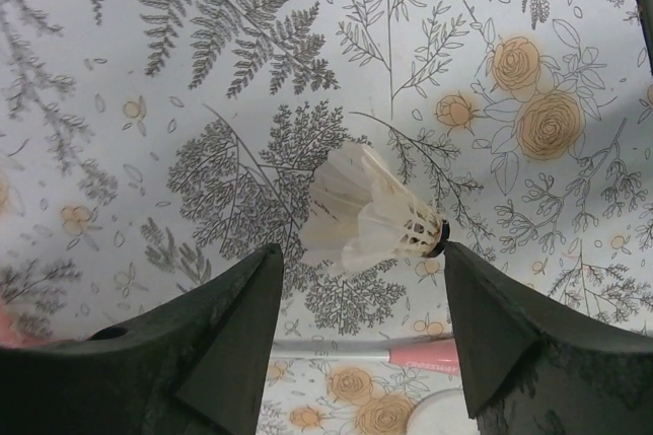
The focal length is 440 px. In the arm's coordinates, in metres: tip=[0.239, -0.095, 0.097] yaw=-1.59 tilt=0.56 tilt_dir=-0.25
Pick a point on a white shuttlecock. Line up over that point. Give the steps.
White shuttlecock: pixel (372, 225)
Going straight down, the gripper lands at: (343, 186)
Offset right in the image ≈ 0.009 m
Offset up in the image ≈ -0.006 m
Image right, in the arm's axes = (cos(yaw), sin(yaw)) = (cos(-1.59), sin(-1.59)) = (-0.019, -1.000)
Image up, in the arm's axes = (-sin(yaw), cos(yaw)) = (1.000, -0.019)
Move = offset right * image right + offset up * image up = 0.009 * (-0.019, -1.000) + (-0.006) * (1.000, -0.019) = (-0.006, -0.009) m
New position = tip + move = (0.239, -0.095) + (-0.006, -0.009) = (0.233, -0.104) m
Length of the move = sqrt((-0.006)^2 + (-0.009)^2) = 0.011 m
Lined up before moving (within 0.02 m)? 0.011 < 0.02, so yes
